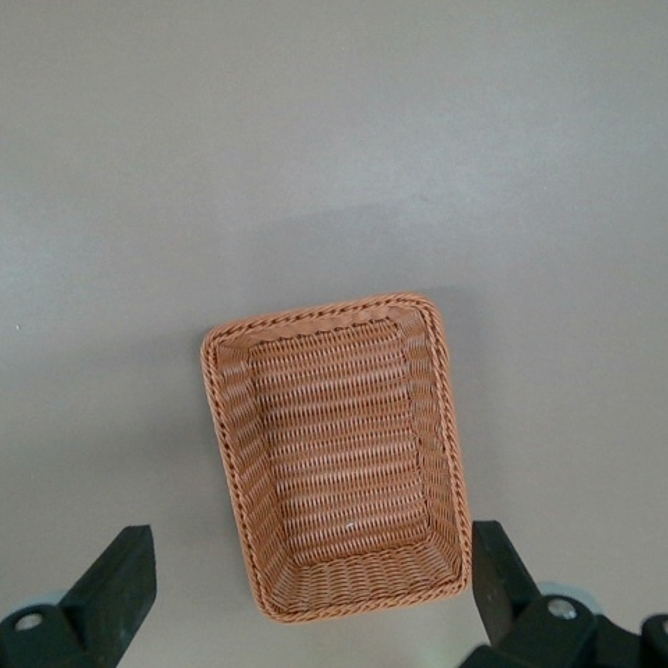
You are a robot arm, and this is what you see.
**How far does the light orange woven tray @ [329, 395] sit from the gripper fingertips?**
Around 43.7 centimeters to the light orange woven tray @ [329, 395].

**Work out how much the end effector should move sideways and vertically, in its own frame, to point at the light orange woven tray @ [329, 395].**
In the tool frame, pointing the fingers straight at the light orange woven tray @ [329, 395] calls for a shift of 0.8 centimeters to the left and 5.7 centimeters down.

